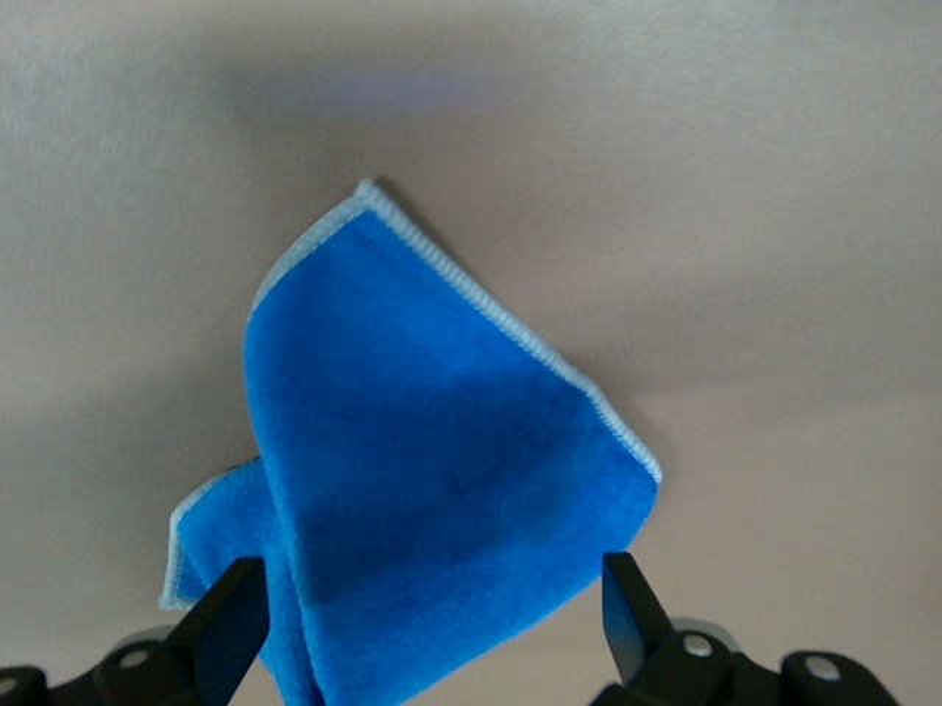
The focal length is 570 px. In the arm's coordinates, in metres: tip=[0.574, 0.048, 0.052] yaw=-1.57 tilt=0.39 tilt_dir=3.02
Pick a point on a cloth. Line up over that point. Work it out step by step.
Cloth: pixel (443, 481)
Going straight down, the gripper lands at: (436, 562)
Offset right in the picture ≈ 0.000 m
Offset up in the picture ≈ 0.011 m
Picture right, in the arm's axes = (cos(yaw), sin(yaw)) = (cos(-1.57), sin(-1.57)) = (0.001, -1.000)
Picture up, in the arm's axes = (-sin(yaw), cos(yaw)) = (1.000, 0.001)
Move = offset right · picture right + offset up · picture up = 0.000 · (0.001, -1.000) + 0.011 · (1.000, 0.001) = (0.011, 0.000) m
New position = tip + move = (0.574, 0.048) + (0.011, 0.000) = (0.585, 0.048) m
Distance to move = √(0.011² + 0.000²) = 0.011 m
Already lined up (within 0.02 m)? 0.011 < 0.02, so yes
